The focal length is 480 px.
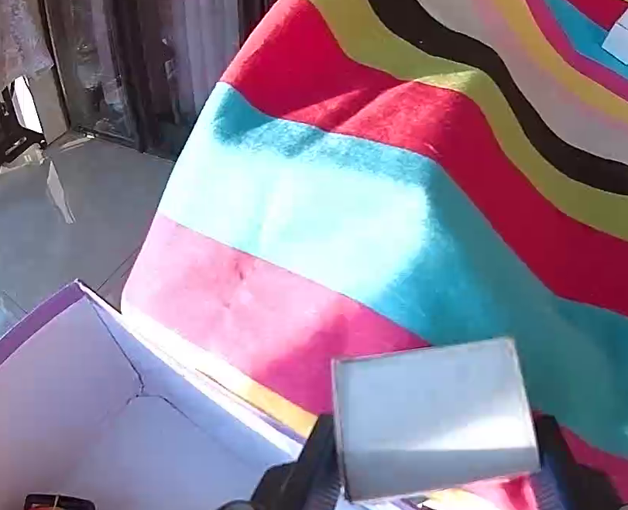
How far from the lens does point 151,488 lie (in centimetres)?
26.4

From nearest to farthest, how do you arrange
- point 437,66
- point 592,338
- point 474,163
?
1. point 592,338
2. point 474,163
3. point 437,66

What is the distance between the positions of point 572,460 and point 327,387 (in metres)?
0.086

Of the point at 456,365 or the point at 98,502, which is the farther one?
the point at 98,502

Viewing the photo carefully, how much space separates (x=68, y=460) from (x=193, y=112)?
4.063 ft

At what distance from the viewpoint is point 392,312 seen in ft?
0.484

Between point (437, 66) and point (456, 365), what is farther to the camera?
point (437, 66)

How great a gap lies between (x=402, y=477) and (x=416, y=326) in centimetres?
5.7

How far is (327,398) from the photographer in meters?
0.151

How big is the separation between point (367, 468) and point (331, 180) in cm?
10.3

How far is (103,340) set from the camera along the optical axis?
0.274 metres

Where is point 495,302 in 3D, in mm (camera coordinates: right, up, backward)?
(62, -16, -154)

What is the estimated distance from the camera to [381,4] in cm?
24.5

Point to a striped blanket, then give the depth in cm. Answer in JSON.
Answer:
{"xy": [508, 206], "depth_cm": 20.2}

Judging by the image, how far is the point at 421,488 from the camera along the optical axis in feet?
0.306

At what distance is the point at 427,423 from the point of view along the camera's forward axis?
100 millimetres

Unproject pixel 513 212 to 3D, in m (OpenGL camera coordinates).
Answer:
(0.091, 0.021, -0.204)

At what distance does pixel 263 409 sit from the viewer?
162 millimetres
